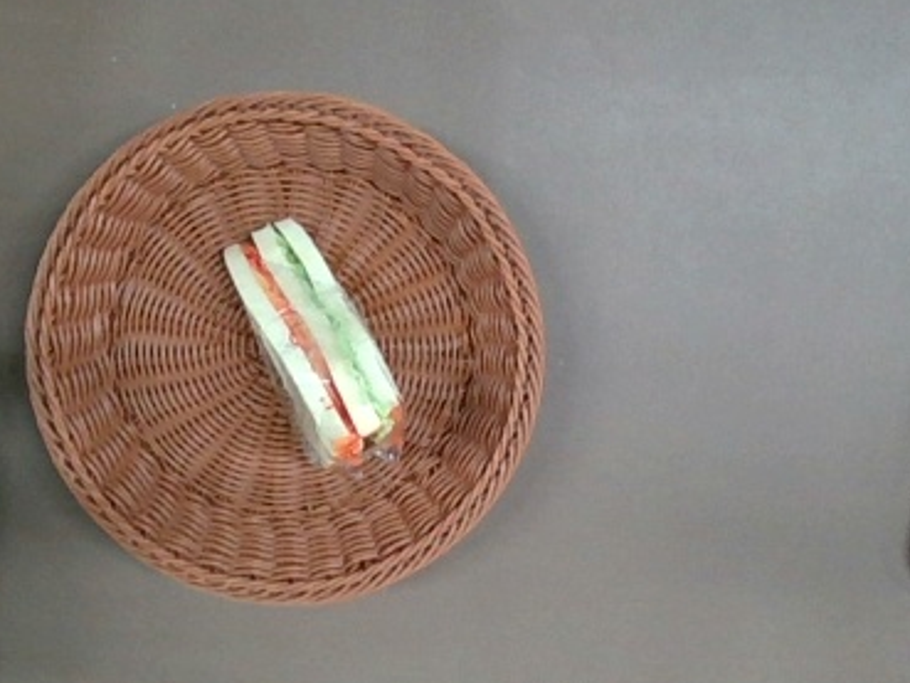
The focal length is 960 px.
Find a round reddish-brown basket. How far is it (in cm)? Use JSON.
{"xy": [154, 437], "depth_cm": 59.3}
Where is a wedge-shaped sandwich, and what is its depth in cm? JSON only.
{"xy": [309, 343], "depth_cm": 50.1}
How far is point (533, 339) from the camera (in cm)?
54.4
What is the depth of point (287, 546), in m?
0.591
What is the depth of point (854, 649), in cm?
64.0
